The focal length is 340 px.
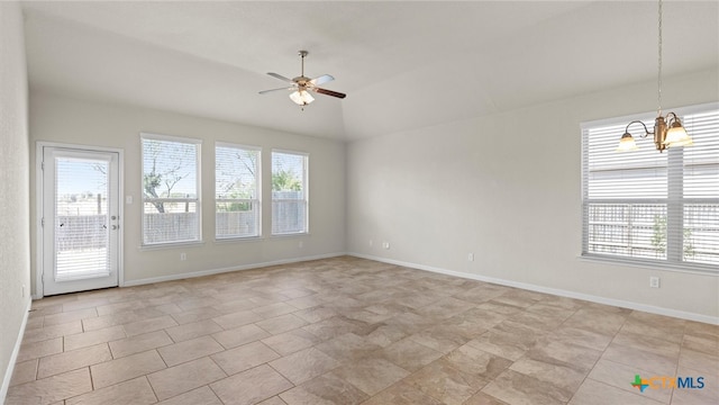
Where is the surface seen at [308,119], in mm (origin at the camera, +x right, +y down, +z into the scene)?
(-1038, -1676, 6867)

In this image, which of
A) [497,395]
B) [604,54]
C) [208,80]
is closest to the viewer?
[497,395]

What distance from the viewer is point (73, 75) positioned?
14.4 ft

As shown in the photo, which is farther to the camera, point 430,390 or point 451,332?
point 451,332

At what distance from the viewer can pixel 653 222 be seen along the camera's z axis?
421cm

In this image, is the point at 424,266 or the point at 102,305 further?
the point at 424,266

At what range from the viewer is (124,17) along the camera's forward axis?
351cm

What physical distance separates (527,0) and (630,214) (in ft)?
9.96

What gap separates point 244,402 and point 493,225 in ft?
15.0

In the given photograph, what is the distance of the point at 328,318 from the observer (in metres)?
3.85

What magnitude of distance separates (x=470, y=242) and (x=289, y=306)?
3.30 meters

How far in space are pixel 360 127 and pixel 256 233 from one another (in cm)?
310

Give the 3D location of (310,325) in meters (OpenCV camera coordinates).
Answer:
(-0.53, 1.33, 3.65)

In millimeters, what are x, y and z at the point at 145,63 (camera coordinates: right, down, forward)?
(-2842, -1842, 4492)

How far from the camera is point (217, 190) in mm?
6270

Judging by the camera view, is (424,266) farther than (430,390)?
Yes

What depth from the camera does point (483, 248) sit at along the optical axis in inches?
225

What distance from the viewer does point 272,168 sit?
7.02 metres

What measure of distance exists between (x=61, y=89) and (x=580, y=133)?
279 inches

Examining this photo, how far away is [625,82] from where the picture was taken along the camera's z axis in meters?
4.27

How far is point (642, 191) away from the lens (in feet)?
14.0

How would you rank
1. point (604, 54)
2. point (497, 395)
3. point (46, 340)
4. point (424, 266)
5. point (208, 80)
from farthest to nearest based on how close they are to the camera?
point (424, 266) > point (208, 80) > point (604, 54) > point (46, 340) > point (497, 395)

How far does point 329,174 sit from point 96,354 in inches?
222
